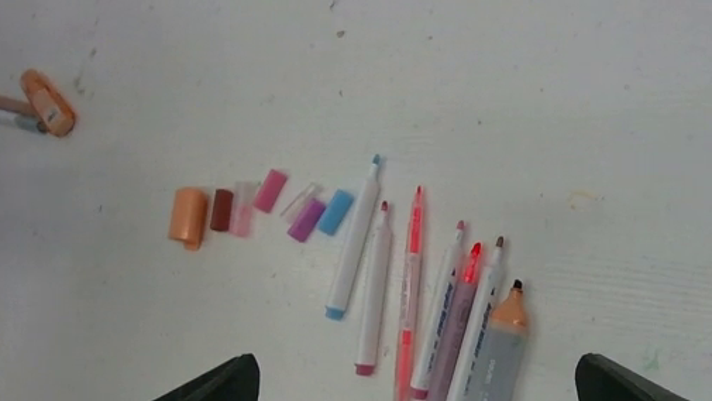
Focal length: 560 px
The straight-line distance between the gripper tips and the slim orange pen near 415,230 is 20.8 cm.
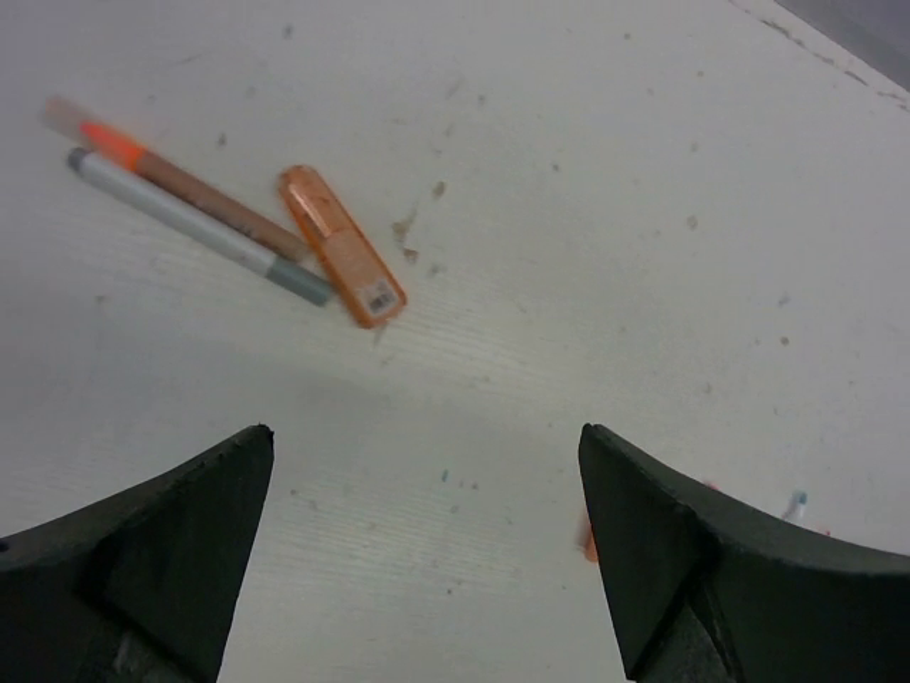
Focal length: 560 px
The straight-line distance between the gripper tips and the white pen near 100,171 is 20.0 cm.
